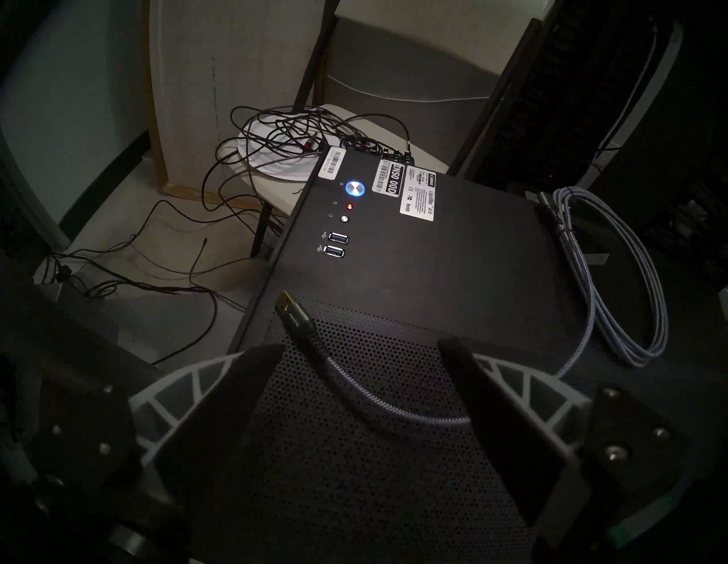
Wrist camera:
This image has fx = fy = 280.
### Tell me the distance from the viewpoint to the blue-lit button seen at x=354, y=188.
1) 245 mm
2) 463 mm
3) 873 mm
1

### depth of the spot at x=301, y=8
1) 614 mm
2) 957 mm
1

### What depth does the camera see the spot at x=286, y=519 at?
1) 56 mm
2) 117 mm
2

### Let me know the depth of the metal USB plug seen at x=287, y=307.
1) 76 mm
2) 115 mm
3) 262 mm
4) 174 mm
4

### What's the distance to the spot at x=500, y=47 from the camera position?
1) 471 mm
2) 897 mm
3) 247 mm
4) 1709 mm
1

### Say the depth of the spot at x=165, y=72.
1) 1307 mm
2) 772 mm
2

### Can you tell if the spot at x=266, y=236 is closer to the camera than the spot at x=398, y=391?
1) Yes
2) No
2

